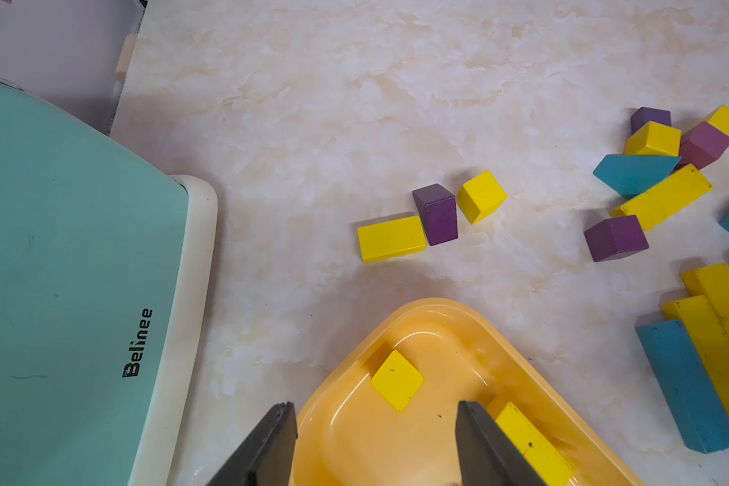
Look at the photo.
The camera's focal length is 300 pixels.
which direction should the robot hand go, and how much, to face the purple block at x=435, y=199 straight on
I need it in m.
0.057 meters right / 0.008 meters up
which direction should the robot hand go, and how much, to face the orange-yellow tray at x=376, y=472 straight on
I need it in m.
0.003 meters right / 0.157 meters down
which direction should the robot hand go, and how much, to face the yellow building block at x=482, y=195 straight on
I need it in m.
0.099 meters right / 0.011 meters up
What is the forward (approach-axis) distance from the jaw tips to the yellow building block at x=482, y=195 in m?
0.198 meters
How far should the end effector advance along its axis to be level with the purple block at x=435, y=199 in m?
0.197 meters
